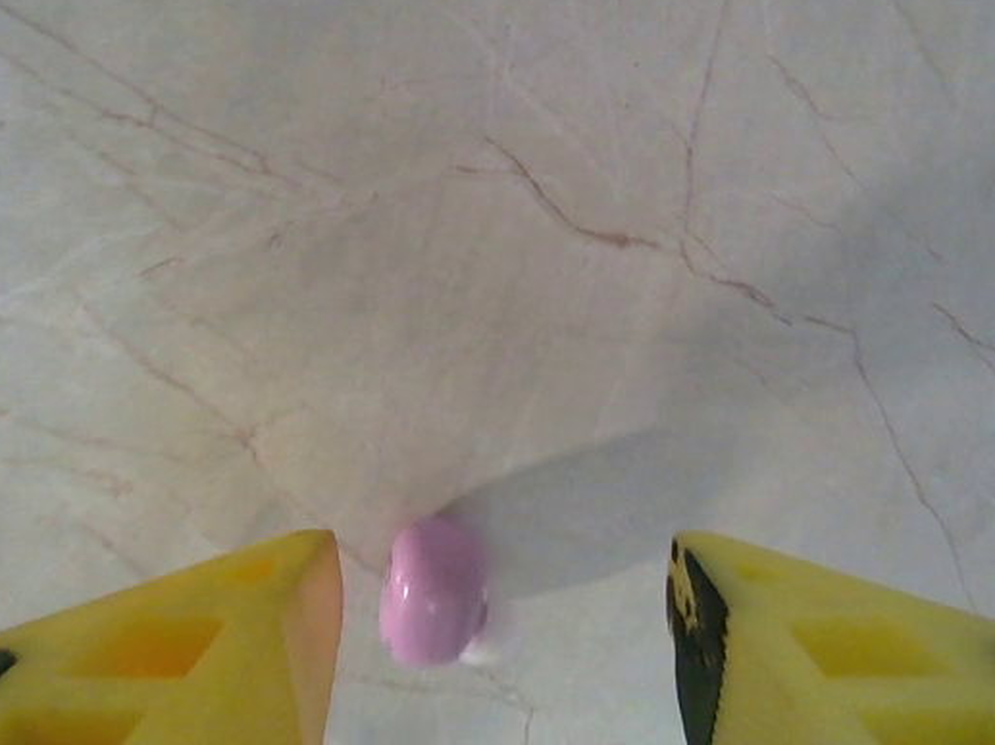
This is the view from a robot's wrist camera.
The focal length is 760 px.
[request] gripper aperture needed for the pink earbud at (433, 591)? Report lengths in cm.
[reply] 1.6
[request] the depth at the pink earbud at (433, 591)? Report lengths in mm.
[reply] 106
